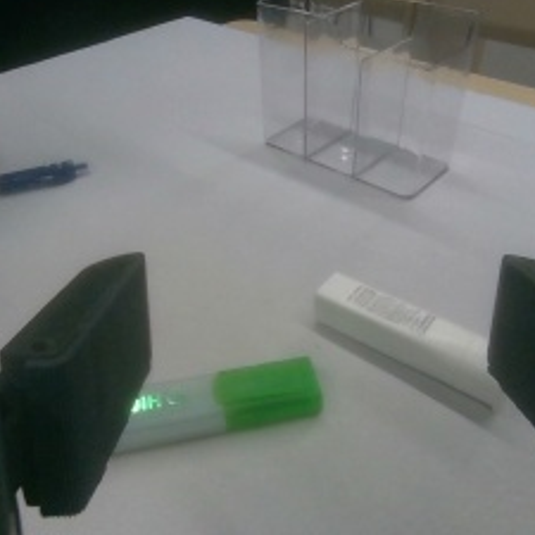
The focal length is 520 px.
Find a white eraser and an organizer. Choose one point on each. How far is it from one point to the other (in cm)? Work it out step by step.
White eraser: at (405, 331), depth ~ 21.6 cm
Organizer: at (367, 53), depth ~ 29.3 cm
Offset across the image ~ 14.6 cm
Depth offset = 29.3 - 21.6 = 7.7 cm
Straight-line distance = sqrt(offset across the image**2 + depth offset**2) = sqrt(14.6**2 + 7.7**2) = 16.5 cm
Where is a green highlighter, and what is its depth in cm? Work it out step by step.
Position in the image: (260, 395)
Edges: (209, 375), (220, 433)
Apparent size = sqrt((220 - 209)**2 + (433 - 375)**2) = 59 px
Actual size ~ 2.3 cm
Depth = focal length * actual size / apparent size = 520 * 2.3 / 59 = 20.3 cm
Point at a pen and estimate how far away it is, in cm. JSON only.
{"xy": [51, 174], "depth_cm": 35.1}
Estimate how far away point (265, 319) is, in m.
0.25
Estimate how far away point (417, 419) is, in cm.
20.8
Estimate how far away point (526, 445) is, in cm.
19.8
